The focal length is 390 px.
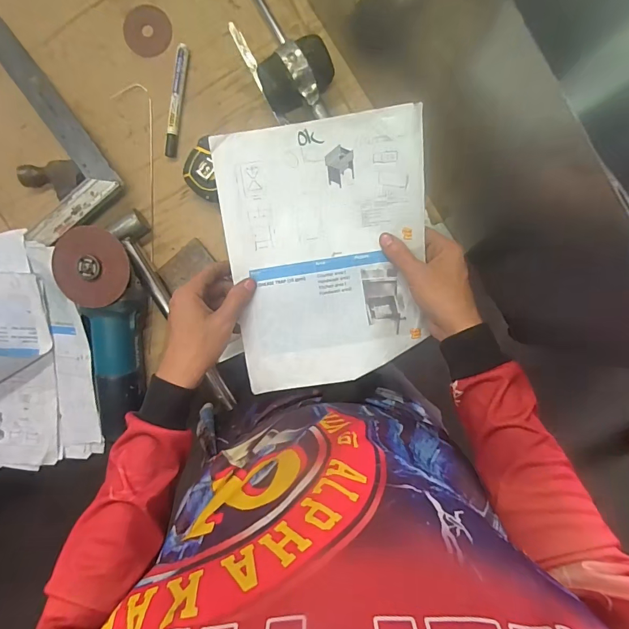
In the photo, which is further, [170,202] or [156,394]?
[170,202]

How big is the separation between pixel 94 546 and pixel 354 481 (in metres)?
0.242

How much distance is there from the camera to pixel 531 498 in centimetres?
34.5

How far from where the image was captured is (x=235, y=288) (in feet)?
1.354

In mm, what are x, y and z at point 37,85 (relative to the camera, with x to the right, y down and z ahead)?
(-374, -309, 518)

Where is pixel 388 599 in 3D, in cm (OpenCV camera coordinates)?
(3.3, 12.7, 17.3)

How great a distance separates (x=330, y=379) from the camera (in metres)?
0.437

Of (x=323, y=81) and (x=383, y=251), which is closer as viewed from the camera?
(x=383, y=251)

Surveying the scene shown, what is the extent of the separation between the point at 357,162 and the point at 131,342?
362 mm

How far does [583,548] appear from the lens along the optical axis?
31.9cm

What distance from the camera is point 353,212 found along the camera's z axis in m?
0.435

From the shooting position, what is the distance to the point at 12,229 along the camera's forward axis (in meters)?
0.546

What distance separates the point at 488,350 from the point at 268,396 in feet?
0.832

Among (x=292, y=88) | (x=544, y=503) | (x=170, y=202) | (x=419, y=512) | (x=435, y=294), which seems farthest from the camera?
(x=170, y=202)

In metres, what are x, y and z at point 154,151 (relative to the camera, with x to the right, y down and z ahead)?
(-0.224, -0.227, 0.542)

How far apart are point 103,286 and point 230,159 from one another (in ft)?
0.718

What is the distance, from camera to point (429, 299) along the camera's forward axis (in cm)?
40.9

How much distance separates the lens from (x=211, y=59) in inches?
20.95

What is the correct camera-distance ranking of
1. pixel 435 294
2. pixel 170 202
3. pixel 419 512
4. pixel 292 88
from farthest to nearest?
pixel 170 202 > pixel 292 88 > pixel 435 294 > pixel 419 512

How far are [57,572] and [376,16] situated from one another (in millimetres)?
670

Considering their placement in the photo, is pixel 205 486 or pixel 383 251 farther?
pixel 383 251

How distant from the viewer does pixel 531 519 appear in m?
0.342

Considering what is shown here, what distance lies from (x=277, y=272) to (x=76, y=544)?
314 millimetres
